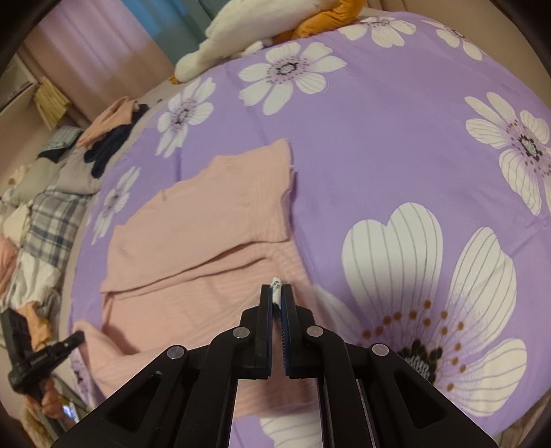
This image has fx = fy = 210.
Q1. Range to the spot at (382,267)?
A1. In this image, the depth of the spot at (382,267) is roughly 14.6 centimeters.

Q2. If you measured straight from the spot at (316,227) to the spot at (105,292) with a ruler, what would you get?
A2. The straight-line distance between the spot at (316,227) and the spot at (105,292) is 32.4 centimeters.

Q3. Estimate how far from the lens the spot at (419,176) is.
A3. The spot at (419,176) appears at a camera distance of 16.2 centimeters.

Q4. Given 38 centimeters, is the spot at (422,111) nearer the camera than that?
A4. yes

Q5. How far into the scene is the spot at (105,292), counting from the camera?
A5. Measured from the camera, the spot at (105,292) is 24.9 centimeters away.

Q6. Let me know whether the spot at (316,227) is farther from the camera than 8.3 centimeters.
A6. yes

